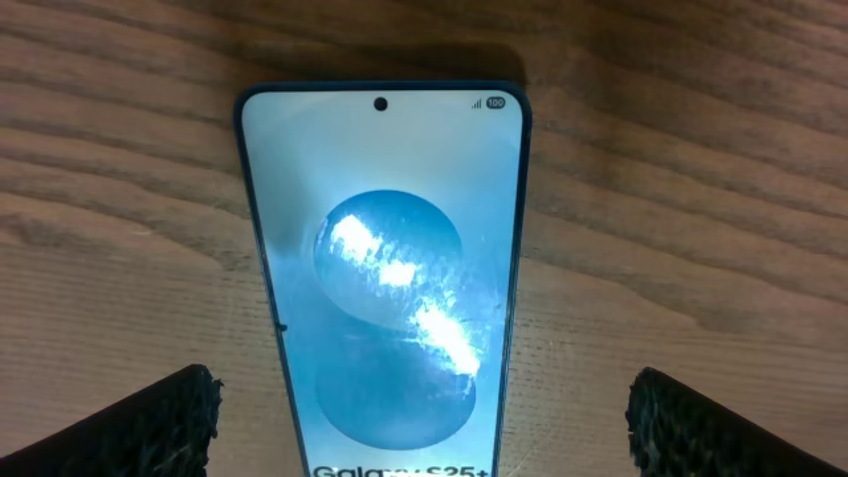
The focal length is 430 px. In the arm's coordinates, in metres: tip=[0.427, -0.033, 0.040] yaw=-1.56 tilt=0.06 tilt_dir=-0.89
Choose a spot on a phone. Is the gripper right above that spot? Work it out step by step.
Phone: pixel (384, 163)
Where the gripper would land: (417, 296)
Offset right in the image ~ -0.009 m
Offset up in the image ~ 0.041 m
Image right, in the arm's axes = (cos(yaw), sin(yaw)) = (cos(-1.56), sin(-1.56)) = (0.011, -1.000)
Image up, in the arm's axes = (-sin(yaw), cos(yaw)) = (1.000, 0.011)
Move = offset right * image right + offset up * image up = -0.009 * (0.011, -1.000) + 0.041 * (1.000, 0.011) = (0.041, 0.009) m
Target = tip + move = (0.427, -0.033) + (0.041, 0.009) = (0.468, -0.024) m
Distance to move = sqrt(0.041**2 + 0.009**2) = 0.042 m
Lined up (within 0.02 m)? 0.042 >= 0.02, so no
